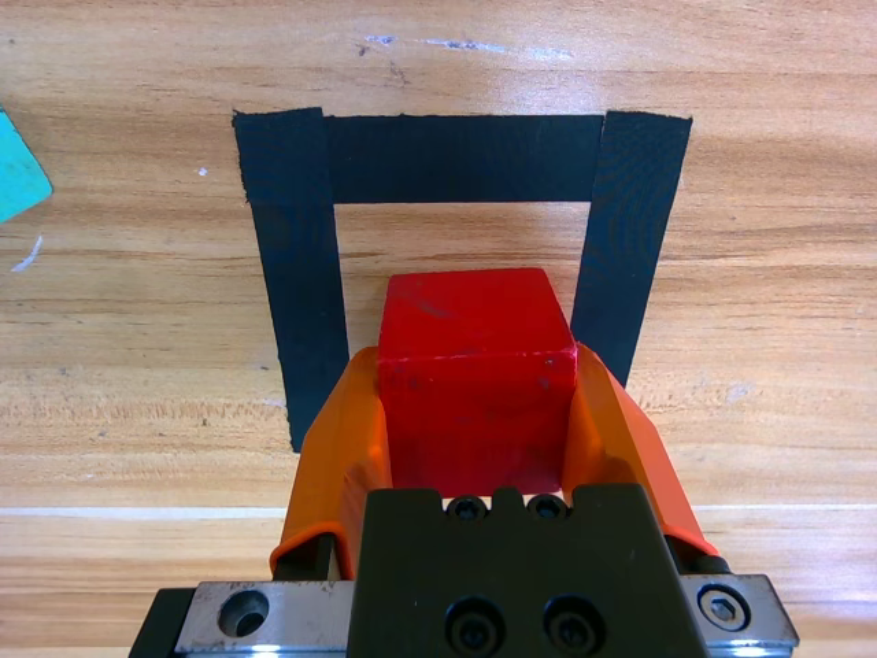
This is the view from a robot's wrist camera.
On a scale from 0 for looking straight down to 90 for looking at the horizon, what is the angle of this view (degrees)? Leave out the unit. 32
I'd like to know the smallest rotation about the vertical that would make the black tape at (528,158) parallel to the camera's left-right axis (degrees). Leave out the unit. 0
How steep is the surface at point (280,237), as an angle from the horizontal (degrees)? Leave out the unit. 0
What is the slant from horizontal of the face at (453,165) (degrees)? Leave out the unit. 0
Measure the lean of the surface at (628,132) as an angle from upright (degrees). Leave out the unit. 89
